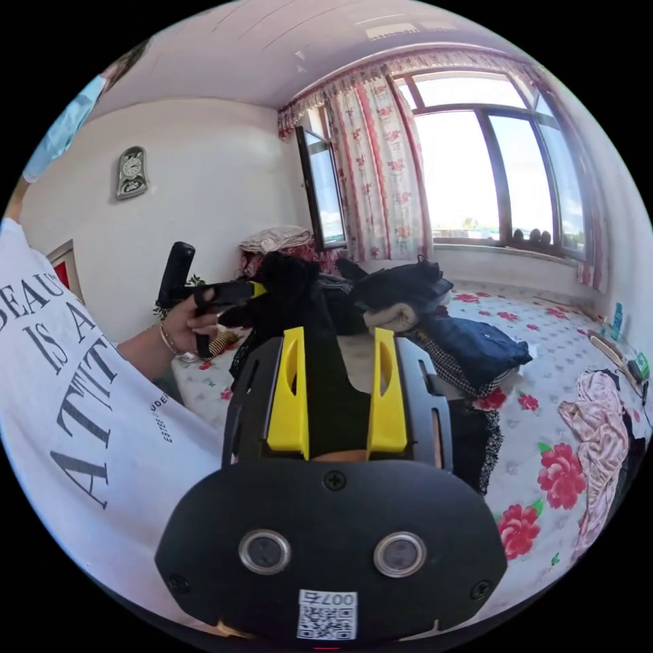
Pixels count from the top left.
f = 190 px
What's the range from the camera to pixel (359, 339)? I'd estimate 1.060 m.
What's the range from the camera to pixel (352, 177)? I'd estimate 1.683 m.
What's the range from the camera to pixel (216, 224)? I'd estimate 1.533 m.
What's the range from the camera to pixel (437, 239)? I'd estimate 1.758 m.
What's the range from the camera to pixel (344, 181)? I'd estimate 1.750 m.
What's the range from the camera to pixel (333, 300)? I'd estimate 1.086 m.
